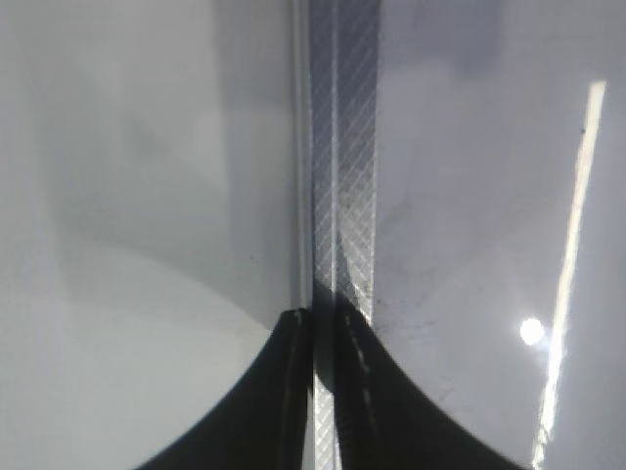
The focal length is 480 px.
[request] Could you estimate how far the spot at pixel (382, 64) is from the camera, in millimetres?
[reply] It's roughly 106 millimetres from the lens.
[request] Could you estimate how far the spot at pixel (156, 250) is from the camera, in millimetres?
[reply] It's roughly 109 millimetres from the lens.
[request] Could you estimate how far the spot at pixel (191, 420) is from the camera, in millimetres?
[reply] It's roughly 127 millimetres from the lens.
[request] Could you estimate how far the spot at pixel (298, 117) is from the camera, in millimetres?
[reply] It's roughly 107 millimetres from the lens.
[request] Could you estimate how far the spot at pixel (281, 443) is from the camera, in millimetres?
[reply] It's roughly 67 millimetres from the lens.
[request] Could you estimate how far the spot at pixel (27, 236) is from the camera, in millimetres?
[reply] It's roughly 101 millimetres from the lens.
